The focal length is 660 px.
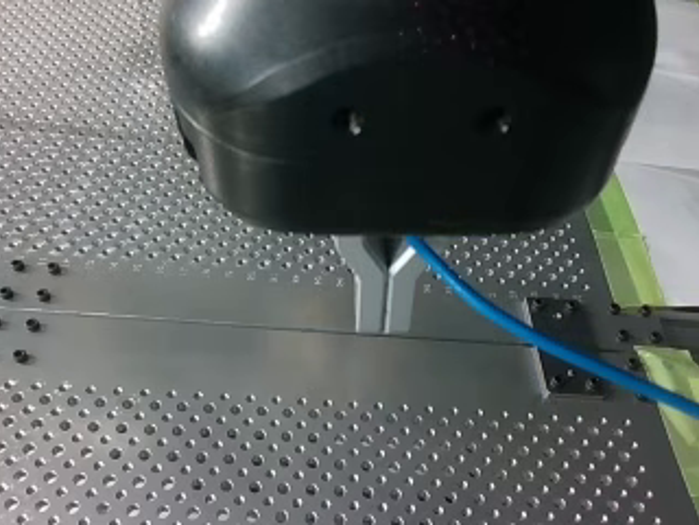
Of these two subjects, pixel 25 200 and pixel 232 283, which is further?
pixel 25 200

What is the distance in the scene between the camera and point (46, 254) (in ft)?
1.895

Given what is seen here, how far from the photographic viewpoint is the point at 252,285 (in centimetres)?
58.2

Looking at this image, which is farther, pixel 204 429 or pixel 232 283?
pixel 232 283

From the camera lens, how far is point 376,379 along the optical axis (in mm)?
533

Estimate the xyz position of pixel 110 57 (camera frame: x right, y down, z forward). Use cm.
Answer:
(-28.0, -23.9, 78.3)

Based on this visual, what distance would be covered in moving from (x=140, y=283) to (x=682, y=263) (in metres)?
0.516

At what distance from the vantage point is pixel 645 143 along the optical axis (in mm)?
796

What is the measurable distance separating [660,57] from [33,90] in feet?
2.692

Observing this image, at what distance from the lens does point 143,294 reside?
562mm

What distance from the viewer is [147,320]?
54.4 centimetres

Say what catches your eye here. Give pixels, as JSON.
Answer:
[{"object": "blue cable", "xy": [564, 355]}]

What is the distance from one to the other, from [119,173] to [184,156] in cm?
6.8

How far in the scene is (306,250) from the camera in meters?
0.618

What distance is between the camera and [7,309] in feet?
1.756

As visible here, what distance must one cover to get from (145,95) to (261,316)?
332 mm

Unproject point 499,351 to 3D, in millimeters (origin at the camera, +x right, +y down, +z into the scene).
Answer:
(127, 75, 566)

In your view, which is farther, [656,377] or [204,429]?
[656,377]
